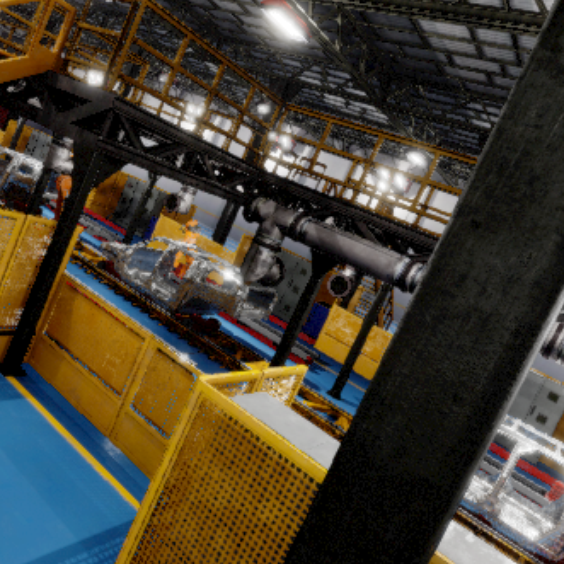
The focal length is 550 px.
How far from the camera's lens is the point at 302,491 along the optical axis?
3772 millimetres

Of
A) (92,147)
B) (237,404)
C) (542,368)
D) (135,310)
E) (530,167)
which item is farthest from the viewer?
(542,368)

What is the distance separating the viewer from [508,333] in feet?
6.86

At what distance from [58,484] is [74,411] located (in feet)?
5.36

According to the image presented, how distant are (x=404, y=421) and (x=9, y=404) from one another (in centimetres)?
605

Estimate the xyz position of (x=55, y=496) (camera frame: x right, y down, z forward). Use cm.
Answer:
(-239, 223, 559)

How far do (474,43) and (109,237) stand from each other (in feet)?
40.2

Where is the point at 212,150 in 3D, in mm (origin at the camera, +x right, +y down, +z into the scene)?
(-1216, -2240, 9003)

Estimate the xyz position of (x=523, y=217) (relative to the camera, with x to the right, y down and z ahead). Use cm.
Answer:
(84, -24, 209)

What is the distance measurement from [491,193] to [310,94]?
1006 inches

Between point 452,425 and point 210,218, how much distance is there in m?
38.4

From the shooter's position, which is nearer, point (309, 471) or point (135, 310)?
point (309, 471)

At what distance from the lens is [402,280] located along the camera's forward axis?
8.57 m

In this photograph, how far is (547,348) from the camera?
305 inches

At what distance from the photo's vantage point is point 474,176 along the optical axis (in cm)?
218

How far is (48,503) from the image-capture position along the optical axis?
5449 mm

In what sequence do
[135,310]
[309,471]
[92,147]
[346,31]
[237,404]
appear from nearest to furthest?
[309,471], [237,404], [92,147], [135,310], [346,31]

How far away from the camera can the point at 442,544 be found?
3648 mm

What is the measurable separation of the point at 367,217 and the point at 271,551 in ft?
21.4

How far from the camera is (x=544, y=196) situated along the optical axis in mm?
2068

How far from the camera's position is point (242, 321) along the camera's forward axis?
1559cm

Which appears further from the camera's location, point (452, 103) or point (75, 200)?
point (452, 103)
